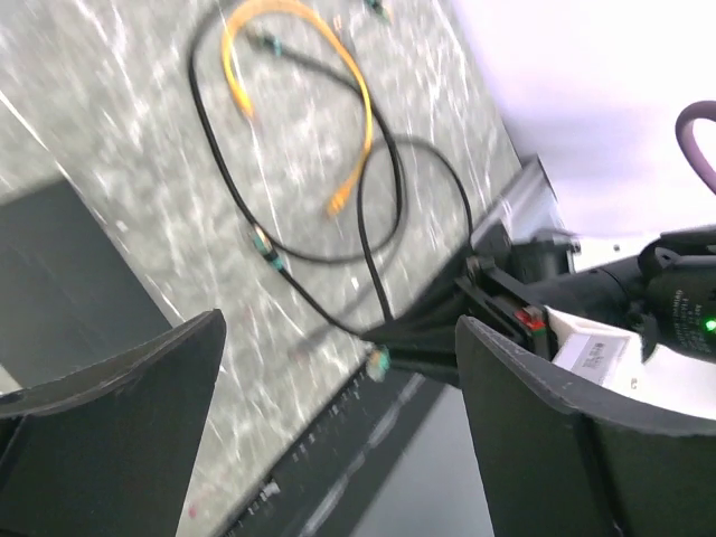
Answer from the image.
Operator: Find the distance between the spot at pixel (473, 275) and the camera. Answer in a sentence.
Robot: The camera is 11.8 inches from the spot at pixel (473, 275).
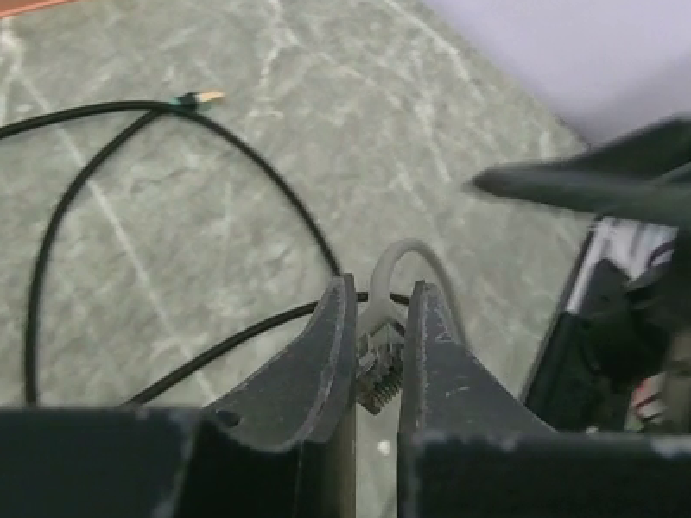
Operator: Find the distance between the spot at pixel (313, 151) and the camera. Answer in a sentence.
Robot: The camera is 21.0 inches from the spot at pixel (313, 151).
